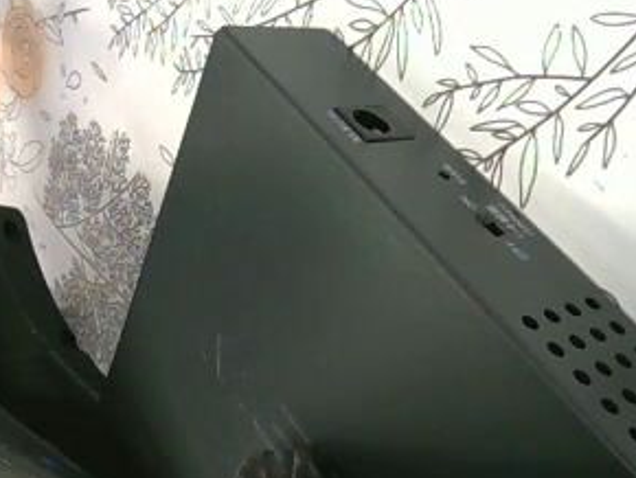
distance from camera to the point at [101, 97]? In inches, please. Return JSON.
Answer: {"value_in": 9.1}
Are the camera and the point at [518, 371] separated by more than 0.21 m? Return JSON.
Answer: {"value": false}
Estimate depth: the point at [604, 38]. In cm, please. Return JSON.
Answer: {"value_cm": 12.4}
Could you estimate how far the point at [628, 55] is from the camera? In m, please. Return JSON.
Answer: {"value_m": 0.122}
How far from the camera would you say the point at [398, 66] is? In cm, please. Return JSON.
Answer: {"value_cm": 15.3}
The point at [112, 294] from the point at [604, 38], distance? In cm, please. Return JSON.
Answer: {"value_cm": 15.8}
